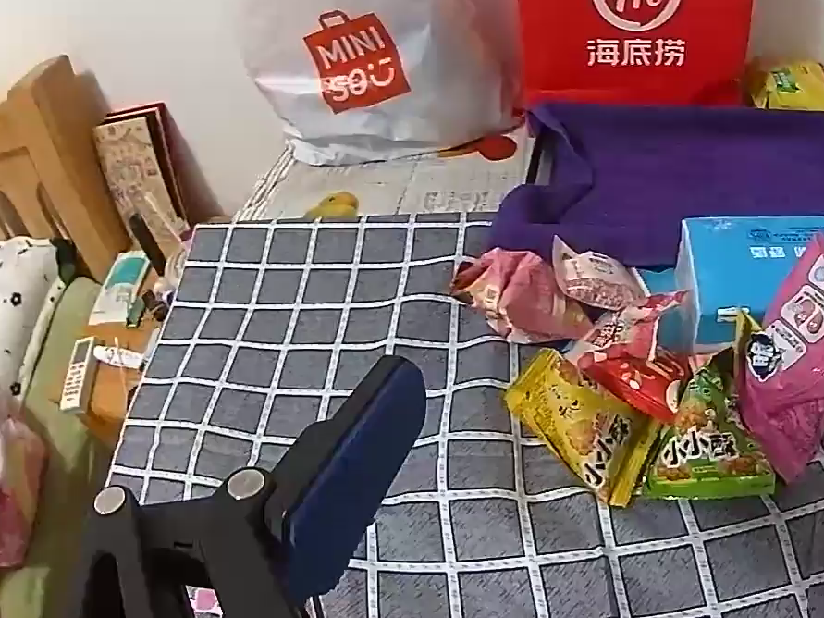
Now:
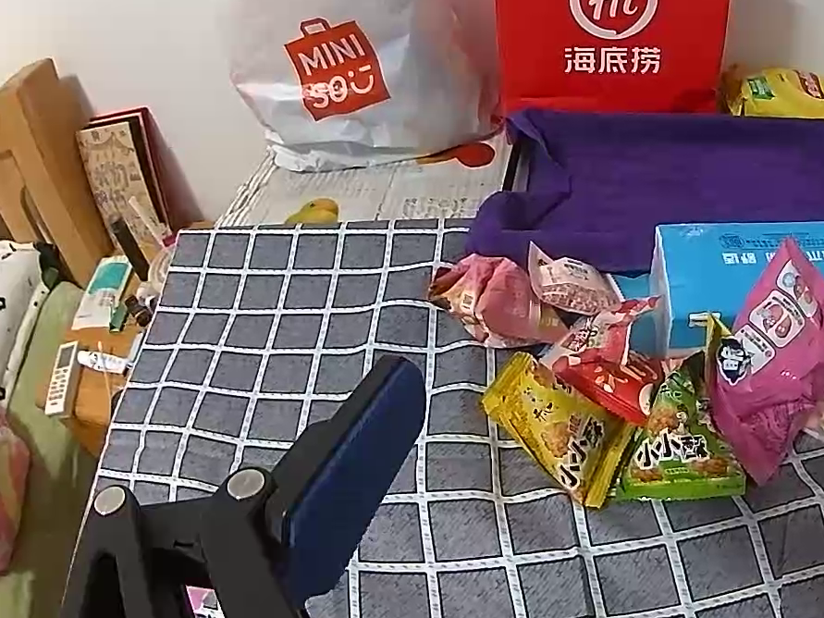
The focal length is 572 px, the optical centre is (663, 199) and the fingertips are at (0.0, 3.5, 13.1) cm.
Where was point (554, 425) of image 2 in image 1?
[580, 422]
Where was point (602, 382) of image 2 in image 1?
[628, 378]
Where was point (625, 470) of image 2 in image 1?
[651, 468]
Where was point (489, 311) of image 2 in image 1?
[513, 306]
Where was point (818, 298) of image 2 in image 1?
out of view
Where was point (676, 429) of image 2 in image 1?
[704, 427]
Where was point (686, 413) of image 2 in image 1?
[715, 410]
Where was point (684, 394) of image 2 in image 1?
[713, 391]
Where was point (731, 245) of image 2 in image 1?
[760, 239]
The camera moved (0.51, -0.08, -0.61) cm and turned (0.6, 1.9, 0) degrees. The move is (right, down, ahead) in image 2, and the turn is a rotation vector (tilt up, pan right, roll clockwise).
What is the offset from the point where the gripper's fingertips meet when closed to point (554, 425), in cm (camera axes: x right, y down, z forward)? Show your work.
In image 1: (580, 422)
Lens distortion: too large to triangulate
Estimated depth ≈ 26.9 cm
Right of the camera ≈ -5.5 cm
Down from the camera ≈ 11.4 cm
Offset = (right, down, depth) - fingertips = (-5.5, 11.4, 26.9) - (0.0, 3.5, 13.1) = (-5.5, 7.9, 13.8) cm
Between the fingers? no
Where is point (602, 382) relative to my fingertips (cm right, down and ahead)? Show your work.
In image 1: (628, 378)
Lens distortion: small
Without the rotation = (628, 378) rotated by (-0.6, -1.9, 0) degrees = (609, 385)
Parallax in x = 609 - 602 = 7 px, too small to triangulate
Estimated depth ≈ 30.8 cm
Right of the camera ≈ -3.4 cm
Down from the camera ≈ 10.3 cm
Offset = (right, down, depth) - fingertips = (-3.4, 10.3, 30.8) - (0.0, 3.5, 13.1) = (-3.4, 6.8, 17.7) cm
Between the fingers? no
